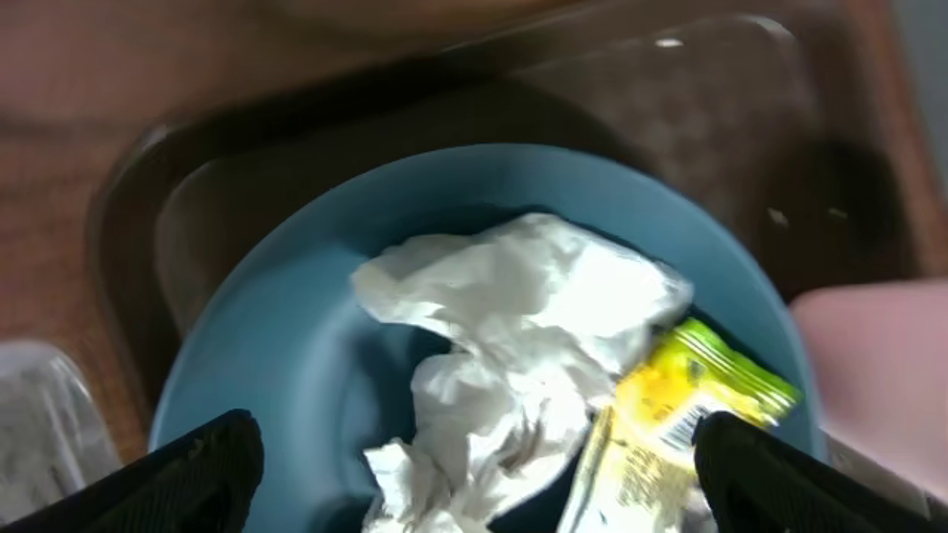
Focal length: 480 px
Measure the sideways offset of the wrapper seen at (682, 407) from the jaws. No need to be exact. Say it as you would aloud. Right: seven centimetres.
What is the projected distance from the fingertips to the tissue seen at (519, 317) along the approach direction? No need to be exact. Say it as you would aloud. Six centimetres.
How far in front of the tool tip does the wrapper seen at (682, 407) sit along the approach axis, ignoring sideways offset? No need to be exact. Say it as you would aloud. Five centimetres.
